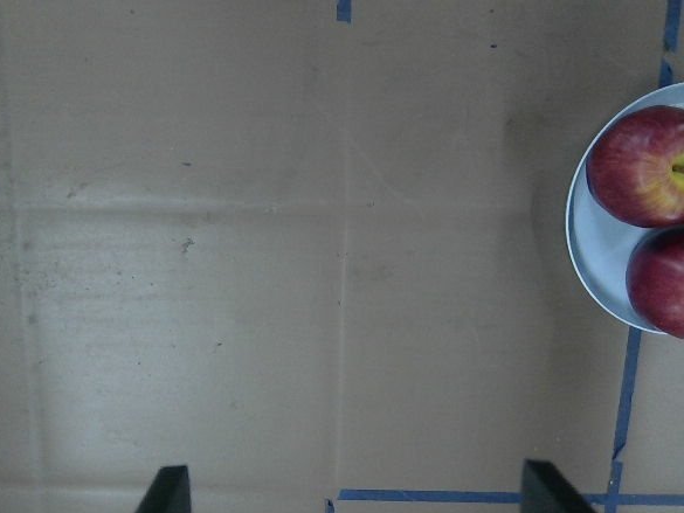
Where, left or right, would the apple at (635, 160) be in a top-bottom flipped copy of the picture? right
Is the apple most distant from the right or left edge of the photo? left
